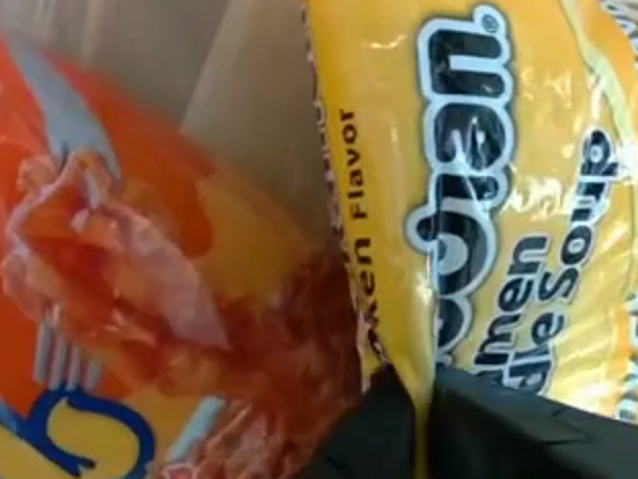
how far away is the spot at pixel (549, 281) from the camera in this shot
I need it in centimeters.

11

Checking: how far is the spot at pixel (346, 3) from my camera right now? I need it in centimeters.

10

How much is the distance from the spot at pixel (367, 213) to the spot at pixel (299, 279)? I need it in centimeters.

2

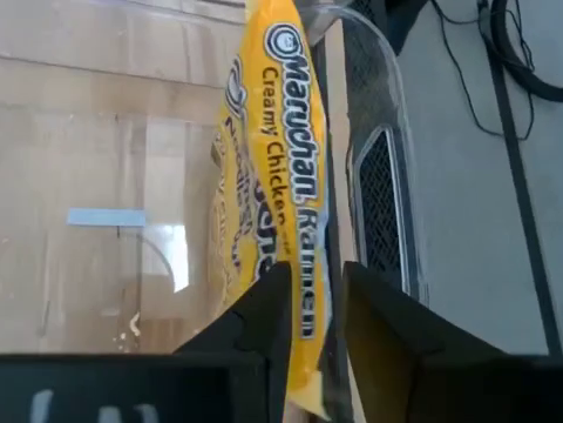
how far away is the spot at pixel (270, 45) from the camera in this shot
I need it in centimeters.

13

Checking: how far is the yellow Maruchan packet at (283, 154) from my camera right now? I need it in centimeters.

12

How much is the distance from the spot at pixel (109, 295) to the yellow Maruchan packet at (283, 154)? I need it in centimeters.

14

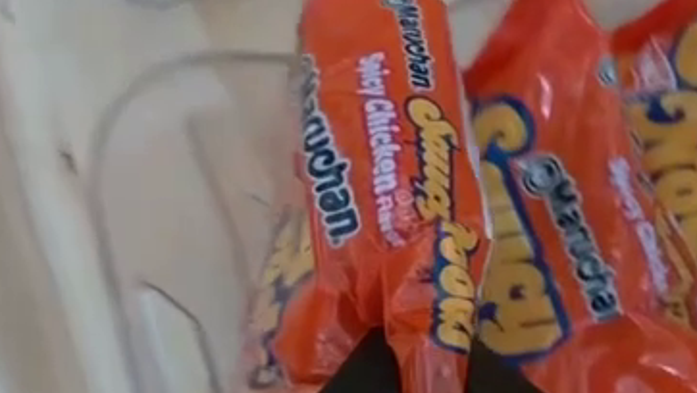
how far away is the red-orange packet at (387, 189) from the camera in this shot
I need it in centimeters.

11

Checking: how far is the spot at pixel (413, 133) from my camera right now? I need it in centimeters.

11

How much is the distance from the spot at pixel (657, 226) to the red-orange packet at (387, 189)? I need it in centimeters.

8

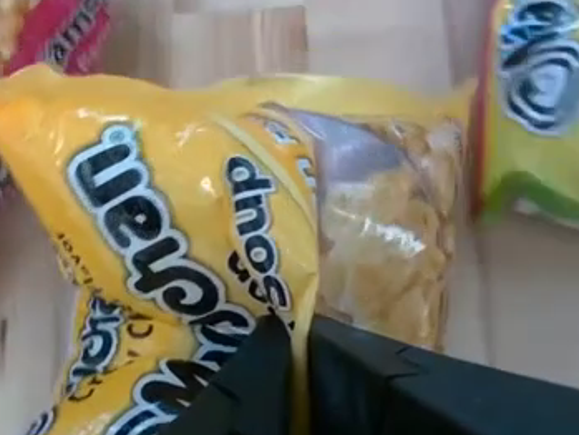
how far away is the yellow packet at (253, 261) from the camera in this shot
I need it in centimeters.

10

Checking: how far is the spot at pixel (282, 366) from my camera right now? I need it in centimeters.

8

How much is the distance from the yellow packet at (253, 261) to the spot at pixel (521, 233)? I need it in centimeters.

8

